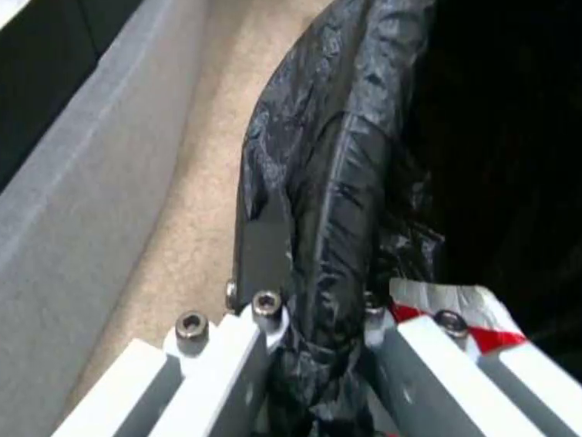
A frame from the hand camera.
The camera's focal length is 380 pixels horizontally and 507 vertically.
> Identify whichever of pixel (10, 104) and pixel (576, 325) lies farther from the camera.
A. pixel (576, 325)
B. pixel (10, 104)
B
> Say the depth of pixel (125, 281).
A. 474mm
B. 226mm
C. 107mm
A
> Please report the distance between the lens and pixel (217, 232).
A. 524mm
B. 240mm
A
> Judging from the image, how far is pixel (10, 104) from pixel (164, 127)?
A. 238mm
B. 149mm
A
> Could you check if pixel (166, 313) is closer to the camera than 700mm?
A. Yes
B. No
A
> Estimate depth: pixel (149, 18).
A. 514mm
B. 881mm
A
